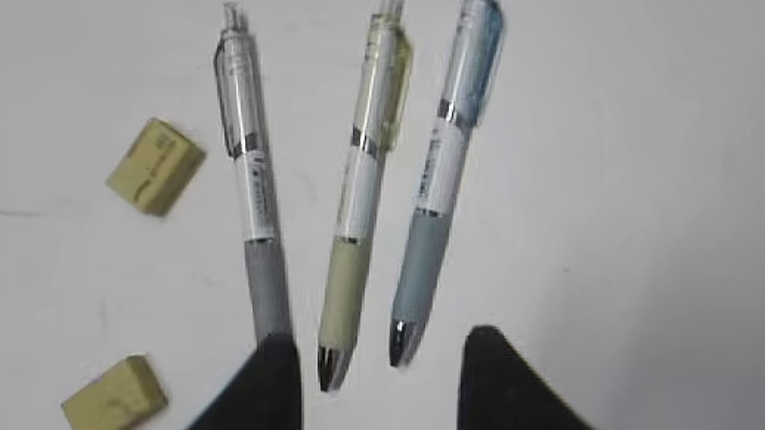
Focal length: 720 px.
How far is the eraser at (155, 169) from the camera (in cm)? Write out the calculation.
Actual size ≈ 3.4 cm
Edge pixels: (132, 203), (181, 133)
Apparent size = √((181 - 132)² + (203 - 133)²) = 85 px
Depth = focal length × actual size / apparent size = 720 × 3.4 / 85 = 28.8 cm
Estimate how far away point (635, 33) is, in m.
0.257
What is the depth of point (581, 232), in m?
0.251
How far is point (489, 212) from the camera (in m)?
0.260
